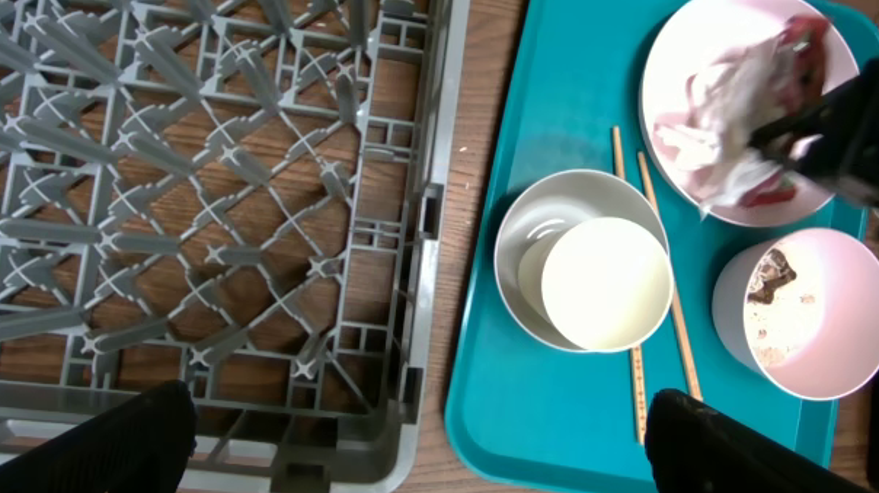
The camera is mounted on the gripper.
Looking at the image, are the gripper's fingertips to the left or to the right of the chopstick at x=642, y=159?
left
is the white plate at x=735, y=15 within 600mm of the gripper fingertips, measured straight-line?
yes
Is the teal tray at x=539, y=405 hovering to the left of the claw?
no
Which direction on screen, down or up, brings the white plate at x=735, y=15 to the chopstick at x=642, y=159?
down
To place the chopstick at x=642, y=159 at the teal tray at x=539, y=405, would a person move it down or up in the picture?
down
